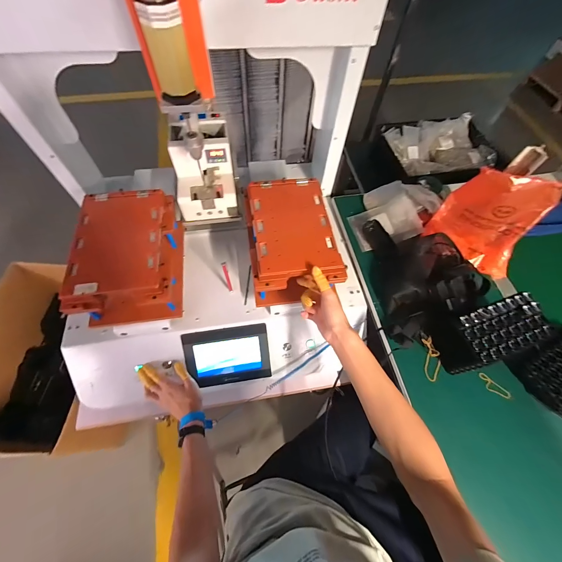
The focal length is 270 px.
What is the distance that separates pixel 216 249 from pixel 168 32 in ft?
1.474

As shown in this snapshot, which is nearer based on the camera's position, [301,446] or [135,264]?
[135,264]

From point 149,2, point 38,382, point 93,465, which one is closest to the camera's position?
point 149,2

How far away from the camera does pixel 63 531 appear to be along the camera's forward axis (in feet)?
3.238

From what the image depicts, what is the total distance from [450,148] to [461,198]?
0.700 metres

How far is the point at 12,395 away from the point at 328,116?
1.373 metres

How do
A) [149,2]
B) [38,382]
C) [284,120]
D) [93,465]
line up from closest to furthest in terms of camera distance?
[149,2] → [38,382] → [93,465] → [284,120]

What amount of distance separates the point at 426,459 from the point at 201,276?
583mm

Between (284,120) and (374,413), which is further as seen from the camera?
(284,120)

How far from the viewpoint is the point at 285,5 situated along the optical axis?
43.2cm

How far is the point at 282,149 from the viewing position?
1.511 metres

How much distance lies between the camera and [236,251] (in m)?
0.734

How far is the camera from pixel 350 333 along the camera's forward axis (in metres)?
0.468

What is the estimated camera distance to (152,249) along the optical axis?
54.4 cm

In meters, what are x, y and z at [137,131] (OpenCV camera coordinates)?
(-0.468, -0.489, 0.887)

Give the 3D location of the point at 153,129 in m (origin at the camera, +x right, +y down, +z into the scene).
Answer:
(-0.429, -0.510, 0.914)

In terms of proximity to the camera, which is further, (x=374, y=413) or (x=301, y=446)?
(x=301, y=446)

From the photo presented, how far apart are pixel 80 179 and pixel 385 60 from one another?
129.7cm

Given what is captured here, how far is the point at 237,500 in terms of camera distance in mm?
521

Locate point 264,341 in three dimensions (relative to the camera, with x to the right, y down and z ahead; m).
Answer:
(-0.042, 0.147, 0.664)

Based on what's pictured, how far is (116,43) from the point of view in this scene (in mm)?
500

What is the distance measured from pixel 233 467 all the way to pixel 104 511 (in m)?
0.549

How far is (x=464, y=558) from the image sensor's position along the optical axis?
11.51 inches
